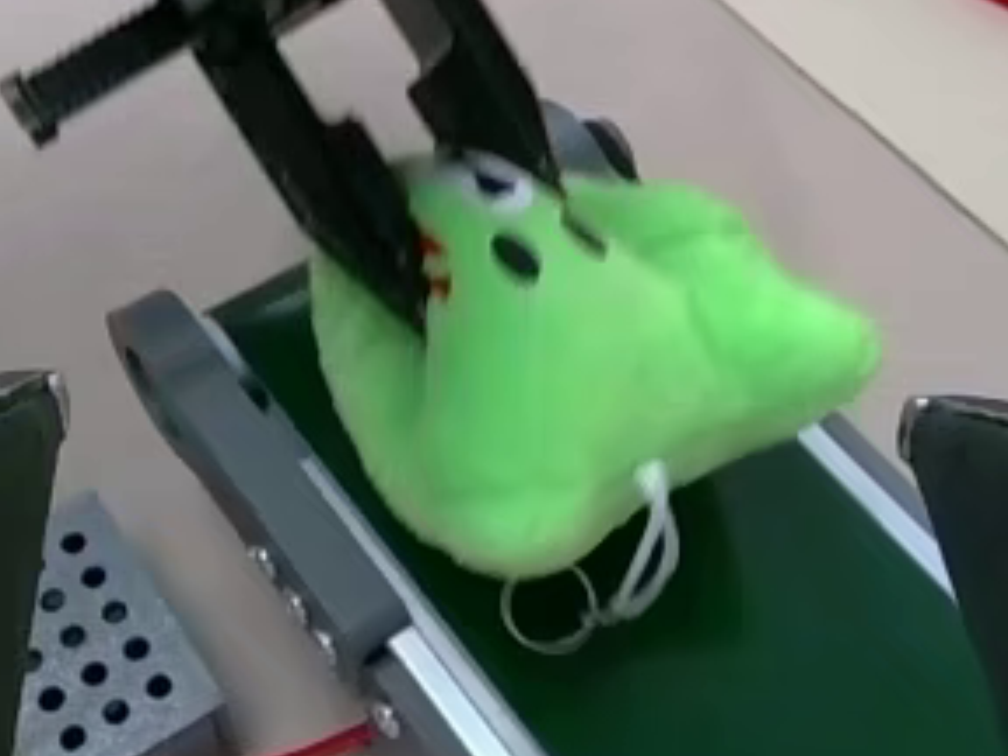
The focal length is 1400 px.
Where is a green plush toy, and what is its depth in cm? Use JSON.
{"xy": [621, 344], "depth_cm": 21.4}
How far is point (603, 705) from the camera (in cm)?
23.8
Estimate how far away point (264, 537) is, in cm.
26.0
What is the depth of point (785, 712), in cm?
23.7
